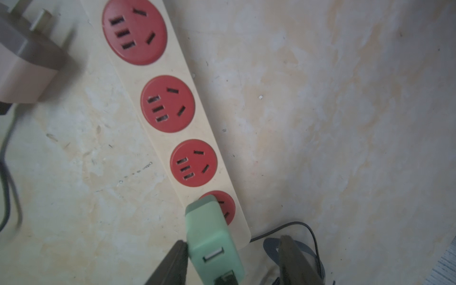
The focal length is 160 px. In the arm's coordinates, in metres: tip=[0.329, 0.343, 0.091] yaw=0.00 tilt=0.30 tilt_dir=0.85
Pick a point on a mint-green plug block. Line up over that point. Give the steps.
Mint-green plug block: at (209, 231)
Going straight down, the gripper lands at: (227, 242)
Gap right in the picture: about -0.010 m
Gap up in the picture: about 0.007 m
Picture right, in the arm's axes = (cos(yaw), sin(yaw)) = (cos(0.00), sin(0.00)) = (1.000, 0.000)
Picture up, in the arm's axes = (-sin(yaw), cos(yaw)) = (0.000, 1.000)
Move = gap right * picture right + gap up * picture up = -0.010 * (1.000, 0.000) + 0.007 * (0.000, 1.000) = (-0.010, 0.007) m
New position = tip + move = (0.329, 0.343) + (-0.010, 0.007) = (0.319, 0.350) m
Distance to move = sqrt((-0.010)^2 + 0.007^2) = 0.012 m
Lined up before moving (within 0.02 m)? 0.012 < 0.02, so yes
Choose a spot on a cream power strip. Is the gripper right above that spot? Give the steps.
Cream power strip: at (150, 69)
Going straight down, the gripper lands at: (227, 242)
Gap right in the picture: about -0.044 m
Gap up in the picture: about 0.097 m
Picture right, in the arm's axes = (cos(yaw), sin(yaw)) = (cos(0.00), sin(0.00)) = (1.000, 0.000)
Picture up, in the arm's axes = (-sin(yaw), cos(yaw)) = (0.000, 1.000)
Move = gap right * picture right + gap up * picture up = -0.044 * (1.000, 0.000) + 0.097 * (0.000, 1.000) = (-0.044, 0.097) m
New position = tip + move = (0.329, 0.343) + (-0.044, 0.097) = (0.285, 0.440) m
Distance to move = sqrt((-0.044)^2 + 0.097^2) = 0.107 m
Lined up (within 0.02 m)? 0.107 >= 0.02, so no
